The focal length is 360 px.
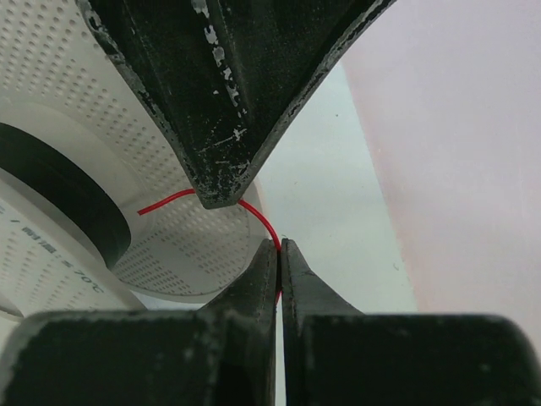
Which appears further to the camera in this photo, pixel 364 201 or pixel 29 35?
pixel 364 201

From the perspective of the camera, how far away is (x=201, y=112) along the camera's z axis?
0.10 m

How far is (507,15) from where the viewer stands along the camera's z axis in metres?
0.48

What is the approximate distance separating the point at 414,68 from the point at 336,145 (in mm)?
183

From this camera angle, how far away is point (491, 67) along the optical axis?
1.617 ft

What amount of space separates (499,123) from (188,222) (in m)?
0.49

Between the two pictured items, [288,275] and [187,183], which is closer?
[288,275]

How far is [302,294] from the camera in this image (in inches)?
3.44

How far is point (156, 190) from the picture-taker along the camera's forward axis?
164mm

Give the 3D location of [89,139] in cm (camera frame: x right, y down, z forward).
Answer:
(-7.6, -2.7, 15.5)

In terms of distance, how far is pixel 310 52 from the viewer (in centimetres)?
8.8

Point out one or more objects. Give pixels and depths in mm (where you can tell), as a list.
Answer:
- cable (259, 214)
- flange (12, 76): 148 mm

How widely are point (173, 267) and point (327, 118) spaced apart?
0.41 metres

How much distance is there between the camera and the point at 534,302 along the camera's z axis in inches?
18.32

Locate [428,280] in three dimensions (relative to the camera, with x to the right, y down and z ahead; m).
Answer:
(0.249, 0.122, 0.564)

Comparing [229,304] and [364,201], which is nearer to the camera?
[229,304]

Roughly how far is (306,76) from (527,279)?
1.712 feet

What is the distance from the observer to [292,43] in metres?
0.09
